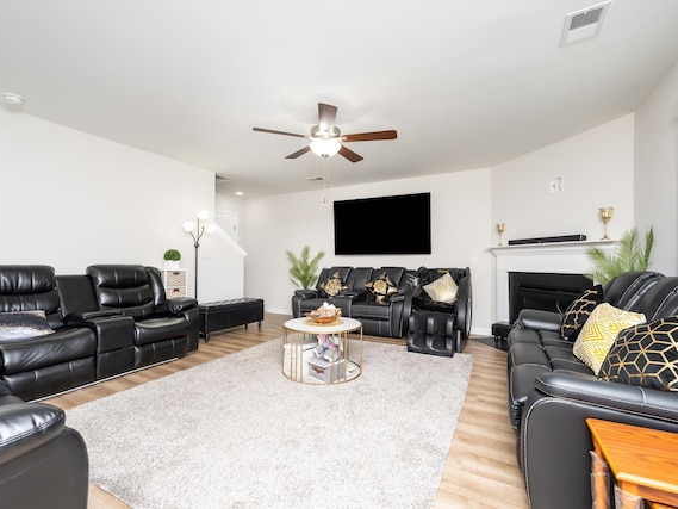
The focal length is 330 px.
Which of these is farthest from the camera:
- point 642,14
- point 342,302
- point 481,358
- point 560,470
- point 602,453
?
point 342,302

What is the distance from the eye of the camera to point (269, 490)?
5.14 feet

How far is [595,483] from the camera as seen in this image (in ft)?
3.50

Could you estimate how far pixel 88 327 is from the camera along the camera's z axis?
2913 millimetres

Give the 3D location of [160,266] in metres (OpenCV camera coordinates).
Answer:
(-2.55, 0.17, 4.66)

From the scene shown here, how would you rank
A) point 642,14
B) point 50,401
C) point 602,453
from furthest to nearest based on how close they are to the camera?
point 50,401 → point 642,14 → point 602,453

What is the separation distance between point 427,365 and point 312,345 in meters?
1.22

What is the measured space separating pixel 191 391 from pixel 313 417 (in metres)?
1.15

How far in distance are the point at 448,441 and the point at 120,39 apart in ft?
11.0

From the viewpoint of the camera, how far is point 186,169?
5.01 metres

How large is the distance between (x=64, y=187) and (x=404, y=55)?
386cm

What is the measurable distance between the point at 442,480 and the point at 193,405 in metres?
1.80

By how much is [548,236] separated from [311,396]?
360 cm

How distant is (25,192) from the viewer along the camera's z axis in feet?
11.1

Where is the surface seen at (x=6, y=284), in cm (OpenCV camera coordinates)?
(-298, 27, 291)

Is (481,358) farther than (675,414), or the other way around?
(481,358)

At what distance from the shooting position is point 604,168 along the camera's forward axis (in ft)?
12.0

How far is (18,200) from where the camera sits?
3.34m

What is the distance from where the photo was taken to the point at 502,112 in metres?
3.26

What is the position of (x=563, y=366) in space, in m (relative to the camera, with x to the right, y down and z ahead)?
(1.29, 0.65, 1.92)

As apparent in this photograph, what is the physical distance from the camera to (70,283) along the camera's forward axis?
335 cm

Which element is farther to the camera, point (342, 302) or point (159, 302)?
point (342, 302)

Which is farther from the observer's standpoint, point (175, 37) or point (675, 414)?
point (175, 37)
